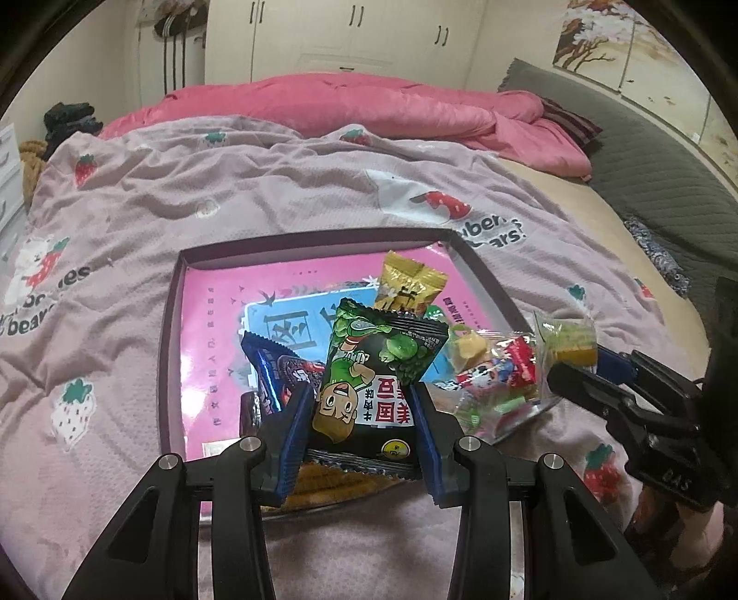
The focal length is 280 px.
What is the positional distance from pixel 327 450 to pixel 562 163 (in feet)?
4.256

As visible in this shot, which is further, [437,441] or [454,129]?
[454,129]

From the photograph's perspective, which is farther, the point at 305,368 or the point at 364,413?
the point at 305,368

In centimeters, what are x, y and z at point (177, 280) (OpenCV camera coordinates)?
(-16.2, -3.1, 20.9)

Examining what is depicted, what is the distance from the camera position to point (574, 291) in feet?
1.050

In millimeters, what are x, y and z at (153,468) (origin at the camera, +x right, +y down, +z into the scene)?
(-61, 45, 57)

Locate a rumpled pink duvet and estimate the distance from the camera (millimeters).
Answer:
[369,111], 540 millimeters

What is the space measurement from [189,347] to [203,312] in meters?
0.036

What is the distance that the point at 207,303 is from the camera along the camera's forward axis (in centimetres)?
22.2

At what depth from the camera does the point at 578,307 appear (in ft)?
0.988

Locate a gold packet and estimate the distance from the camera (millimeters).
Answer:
[408,284], 168 millimeters

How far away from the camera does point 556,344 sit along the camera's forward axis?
13.0cm

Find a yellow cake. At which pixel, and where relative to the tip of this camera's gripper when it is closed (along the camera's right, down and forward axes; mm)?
[569, 335], offset (117, -24, 0)

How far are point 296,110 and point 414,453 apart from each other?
2.100 feet

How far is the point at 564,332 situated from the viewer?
133mm

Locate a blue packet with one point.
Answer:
(270, 369)

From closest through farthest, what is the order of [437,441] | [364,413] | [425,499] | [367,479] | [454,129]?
[437,441] < [364,413] < [367,479] < [425,499] < [454,129]

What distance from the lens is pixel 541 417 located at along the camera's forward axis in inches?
8.17

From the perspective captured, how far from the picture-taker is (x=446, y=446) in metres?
0.078

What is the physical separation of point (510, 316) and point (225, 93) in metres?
0.777

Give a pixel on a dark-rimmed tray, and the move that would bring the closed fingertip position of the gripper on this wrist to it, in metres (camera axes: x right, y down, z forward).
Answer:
(169, 333), offset (-0.146, -0.022, 0.048)

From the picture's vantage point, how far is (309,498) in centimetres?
12.0
